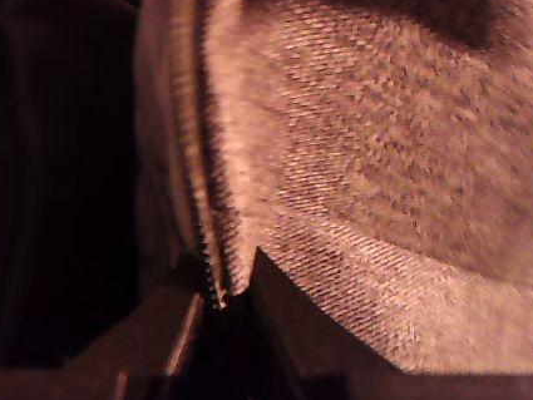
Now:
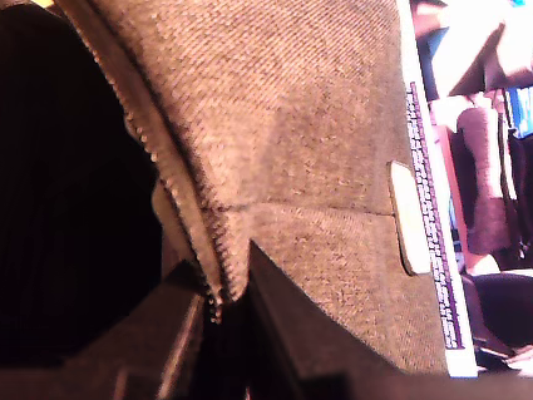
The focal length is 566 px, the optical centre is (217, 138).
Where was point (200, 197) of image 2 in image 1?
moved
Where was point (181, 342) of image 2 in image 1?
on the gripper
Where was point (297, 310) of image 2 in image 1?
on the gripper
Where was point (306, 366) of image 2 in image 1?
on the gripper
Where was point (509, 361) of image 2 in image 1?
out of view
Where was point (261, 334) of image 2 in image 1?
on the gripper
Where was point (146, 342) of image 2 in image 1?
on the gripper
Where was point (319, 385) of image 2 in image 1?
on the gripper
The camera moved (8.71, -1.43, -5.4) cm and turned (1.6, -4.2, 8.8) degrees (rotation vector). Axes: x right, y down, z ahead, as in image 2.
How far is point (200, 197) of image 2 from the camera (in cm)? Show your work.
Match in image 1: it moved, so can't triangulate
Depth ≈ 10.2 cm
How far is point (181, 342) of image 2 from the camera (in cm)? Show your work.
Match in image 1: it moves with the camera, so can't triangulate
Depth ≈ 8.5 cm
